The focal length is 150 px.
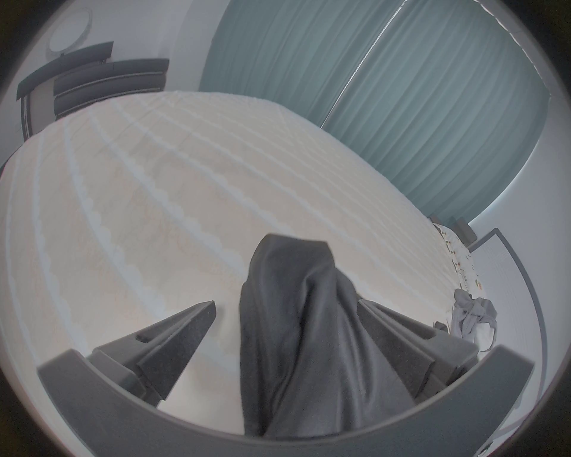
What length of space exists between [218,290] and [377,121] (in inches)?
58.35

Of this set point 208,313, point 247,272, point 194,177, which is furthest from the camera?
point 194,177

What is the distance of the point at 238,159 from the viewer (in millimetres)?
256

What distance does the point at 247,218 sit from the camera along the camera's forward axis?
184 mm

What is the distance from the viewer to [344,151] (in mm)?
755

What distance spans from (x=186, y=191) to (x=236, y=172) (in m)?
0.086

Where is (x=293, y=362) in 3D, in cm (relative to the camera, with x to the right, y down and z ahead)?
(0.7, 11.1, 10.2)

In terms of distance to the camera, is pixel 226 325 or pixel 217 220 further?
pixel 217 220

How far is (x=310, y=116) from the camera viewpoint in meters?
1.178

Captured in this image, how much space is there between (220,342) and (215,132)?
0.369 m

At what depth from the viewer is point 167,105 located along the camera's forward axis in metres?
0.290

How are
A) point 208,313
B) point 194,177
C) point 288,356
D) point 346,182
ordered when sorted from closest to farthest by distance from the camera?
point 208,313, point 288,356, point 194,177, point 346,182

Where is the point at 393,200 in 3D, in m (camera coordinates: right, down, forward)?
(0.485, -0.124, 0.601)

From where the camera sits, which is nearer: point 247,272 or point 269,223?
point 247,272

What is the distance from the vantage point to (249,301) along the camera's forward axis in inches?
4.94

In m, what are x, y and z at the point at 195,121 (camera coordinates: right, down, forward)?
(-0.212, -0.254, 0.288)

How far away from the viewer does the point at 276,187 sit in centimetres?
24.9

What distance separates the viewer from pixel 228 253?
0.148 m

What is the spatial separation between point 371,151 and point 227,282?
145.6 cm

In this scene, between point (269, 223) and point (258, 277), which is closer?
point (258, 277)

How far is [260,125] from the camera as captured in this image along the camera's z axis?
0.431 m

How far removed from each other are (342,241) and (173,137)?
0.350 m

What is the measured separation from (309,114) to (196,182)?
1.415 meters
